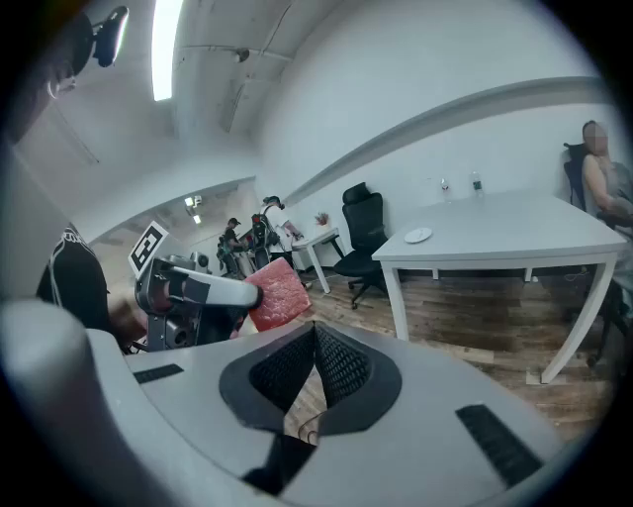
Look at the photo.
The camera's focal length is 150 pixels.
Of the surface at (366, 120) and the surface at (348, 179), the shallower in depth is the surface at (366, 120).
Measured point to point, the surface at (348, 179) and the surface at (428, 187) are 0.8 m apart.
The camera sees the surface at (296, 187) at a depth of 2.1 m.
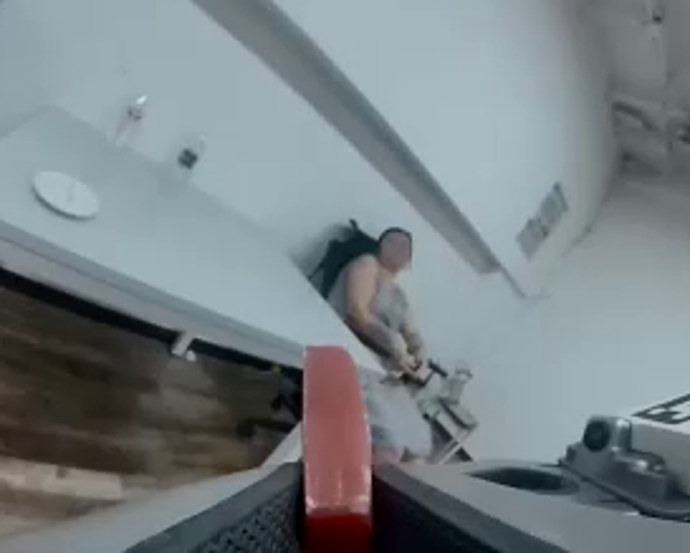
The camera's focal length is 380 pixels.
Of the surface at (387, 236) and the surface at (120, 276), the shallower in depth is the surface at (120, 276).
Measured point to point, the surface at (72, 392) and the surface at (77, 233) are 0.9 m apart.
The camera sees the surface at (72, 392) at a depth of 1.1 m.
